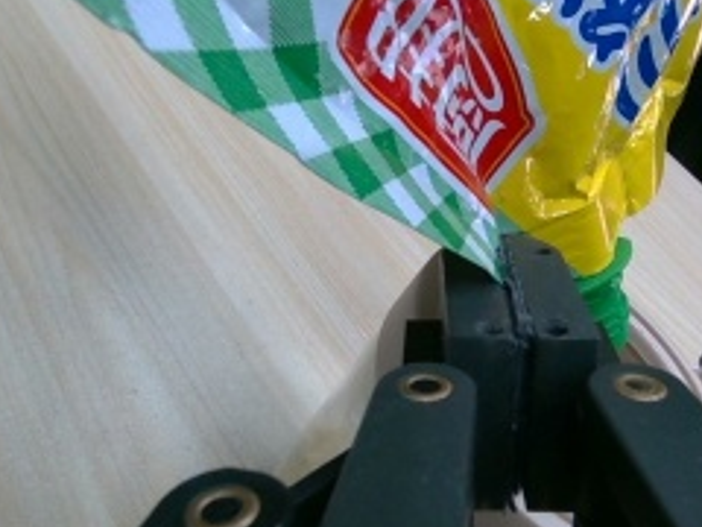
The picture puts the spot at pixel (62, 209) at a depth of 22.6 cm.
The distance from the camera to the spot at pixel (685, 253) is 42.7 cm.
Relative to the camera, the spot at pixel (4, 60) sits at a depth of 26.2 cm.
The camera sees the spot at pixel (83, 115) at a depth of 26.0 cm.
